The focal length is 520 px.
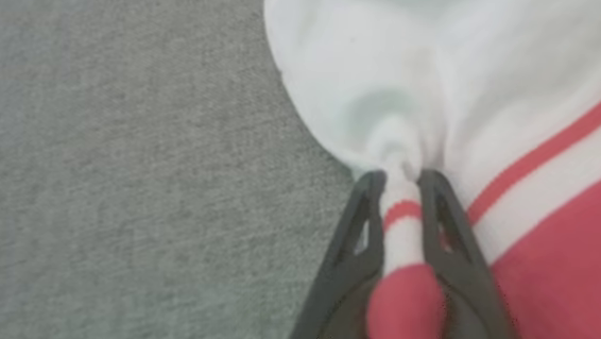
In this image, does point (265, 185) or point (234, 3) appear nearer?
point (265, 185)

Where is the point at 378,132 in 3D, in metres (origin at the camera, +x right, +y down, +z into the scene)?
(0.015, -0.007, 0.102)

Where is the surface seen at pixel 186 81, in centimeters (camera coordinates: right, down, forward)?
(-2.7, -2.2, 13.4)

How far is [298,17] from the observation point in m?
0.122

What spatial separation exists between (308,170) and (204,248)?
0.025 m

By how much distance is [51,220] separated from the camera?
0.415 ft

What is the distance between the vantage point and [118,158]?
129mm

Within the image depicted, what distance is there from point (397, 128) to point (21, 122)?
0.336 feet

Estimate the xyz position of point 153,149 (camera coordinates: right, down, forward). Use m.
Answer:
(-0.033, -0.005, 0.126)

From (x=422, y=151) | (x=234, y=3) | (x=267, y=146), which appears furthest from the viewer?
(x=234, y=3)

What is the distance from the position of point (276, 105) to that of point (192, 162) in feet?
0.072

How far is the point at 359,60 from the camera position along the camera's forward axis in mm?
110

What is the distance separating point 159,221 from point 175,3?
0.069m

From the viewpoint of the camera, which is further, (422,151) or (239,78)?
(239,78)

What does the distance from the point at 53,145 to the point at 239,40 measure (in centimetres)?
5.2

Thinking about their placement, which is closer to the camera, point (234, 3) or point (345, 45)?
point (345, 45)

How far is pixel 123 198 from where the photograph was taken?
122 millimetres

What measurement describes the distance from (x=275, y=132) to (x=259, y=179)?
0.012 m

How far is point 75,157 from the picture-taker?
0.134 m

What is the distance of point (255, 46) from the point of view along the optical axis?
0.132m

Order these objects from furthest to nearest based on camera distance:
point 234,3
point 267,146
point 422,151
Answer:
1. point 234,3
2. point 267,146
3. point 422,151

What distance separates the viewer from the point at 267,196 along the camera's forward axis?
109 millimetres

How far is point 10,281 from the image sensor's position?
0.399 ft
